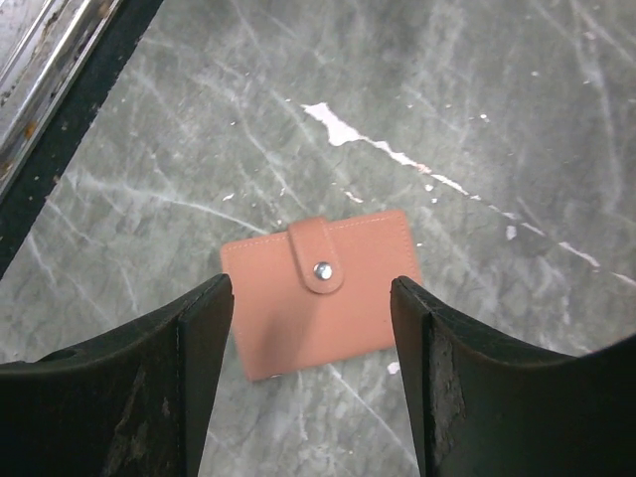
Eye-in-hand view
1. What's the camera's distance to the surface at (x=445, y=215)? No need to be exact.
24 cm
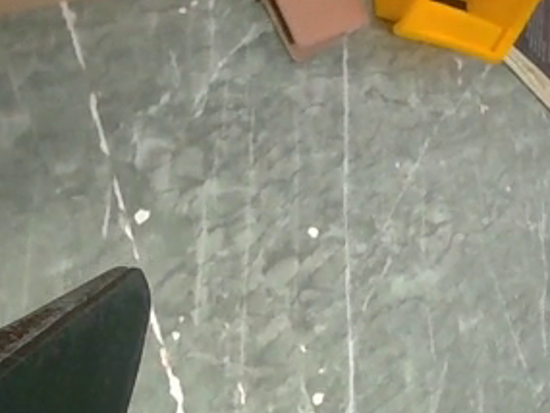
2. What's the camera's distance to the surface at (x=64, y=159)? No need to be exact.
36 cm
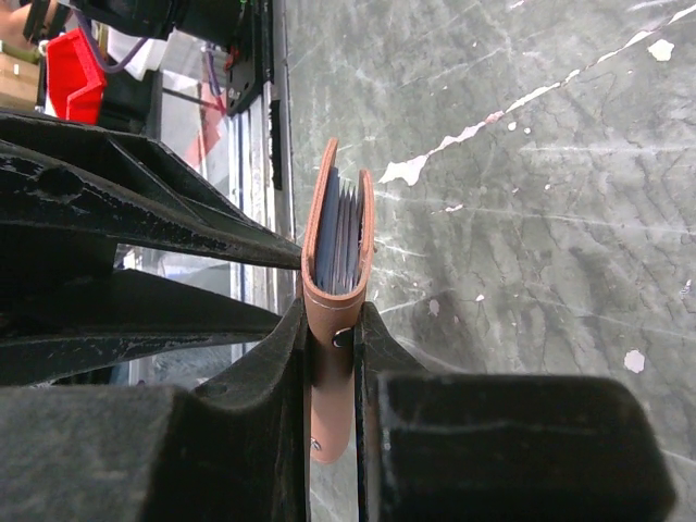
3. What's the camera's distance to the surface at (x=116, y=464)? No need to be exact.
3 cm
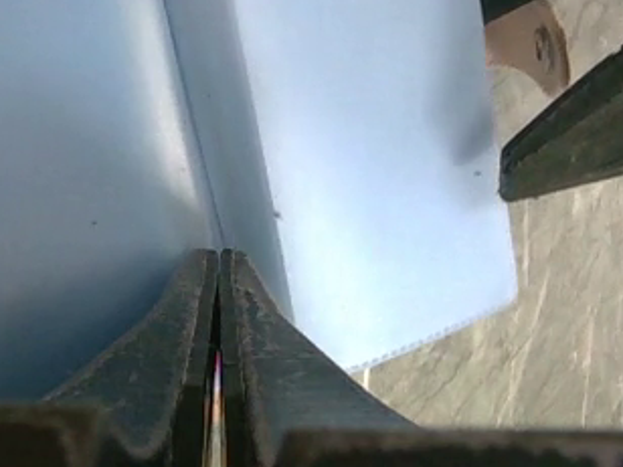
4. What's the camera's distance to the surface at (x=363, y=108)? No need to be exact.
14 cm
